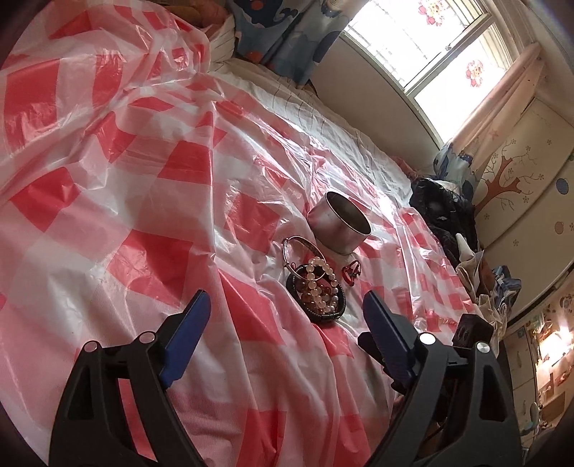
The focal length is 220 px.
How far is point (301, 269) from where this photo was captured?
0.780 ft

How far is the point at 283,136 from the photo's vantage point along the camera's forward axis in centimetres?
48.6

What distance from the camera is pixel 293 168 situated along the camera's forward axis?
0.359m

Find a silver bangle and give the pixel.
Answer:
(301, 248)

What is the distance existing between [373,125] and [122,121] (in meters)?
1.290

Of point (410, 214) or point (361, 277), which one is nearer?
point (361, 277)

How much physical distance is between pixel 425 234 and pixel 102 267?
2.740 feet

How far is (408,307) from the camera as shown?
1.056ft

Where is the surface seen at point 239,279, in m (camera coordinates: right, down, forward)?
(-0.037, 0.038, 0.177)

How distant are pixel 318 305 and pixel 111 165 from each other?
25.2cm

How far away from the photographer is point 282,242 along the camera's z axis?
24.6 cm

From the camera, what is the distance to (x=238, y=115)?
329 millimetres

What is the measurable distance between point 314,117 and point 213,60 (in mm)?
435

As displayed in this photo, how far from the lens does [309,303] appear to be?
207mm

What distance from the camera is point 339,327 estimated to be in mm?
219

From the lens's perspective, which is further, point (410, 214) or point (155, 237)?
point (410, 214)

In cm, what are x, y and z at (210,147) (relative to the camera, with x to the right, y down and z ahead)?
(-8.2, -9.6, 22.3)

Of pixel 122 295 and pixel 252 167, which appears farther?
pixel 252 167
